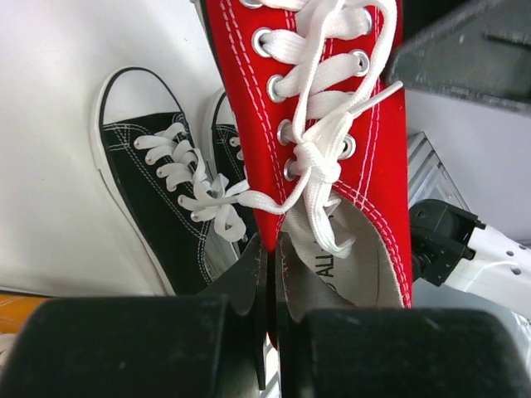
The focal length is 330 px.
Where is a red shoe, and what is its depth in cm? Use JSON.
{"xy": [327, 172], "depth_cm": 11.0}
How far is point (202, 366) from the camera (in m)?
0.031
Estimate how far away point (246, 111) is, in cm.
11.0
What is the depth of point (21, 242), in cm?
25.5
